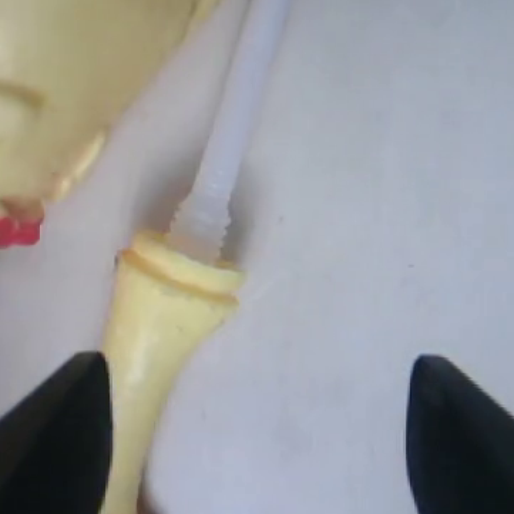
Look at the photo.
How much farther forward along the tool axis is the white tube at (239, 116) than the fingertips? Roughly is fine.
Roughly 6 in ahead of the tips.
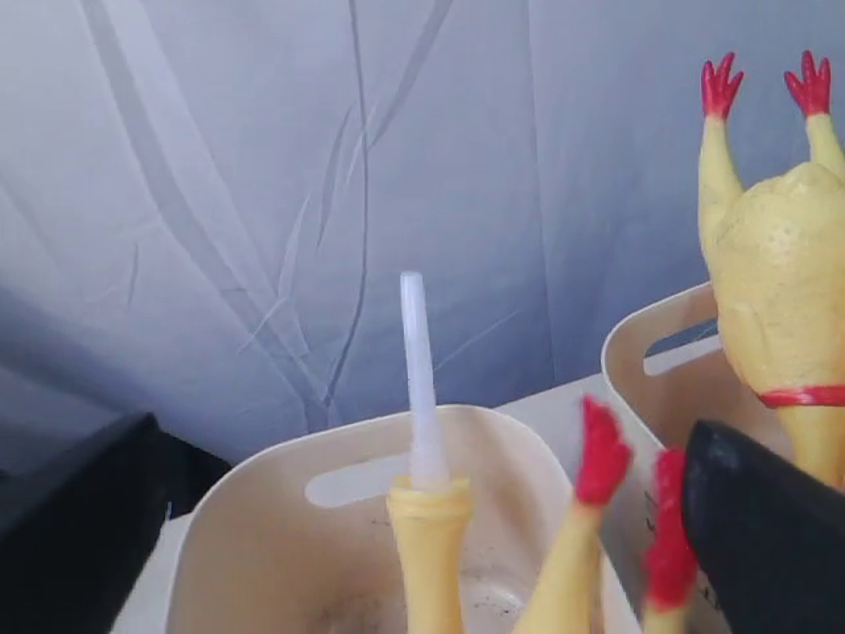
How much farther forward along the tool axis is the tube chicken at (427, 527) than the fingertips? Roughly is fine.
Roughly 6 in ahead of the tips.
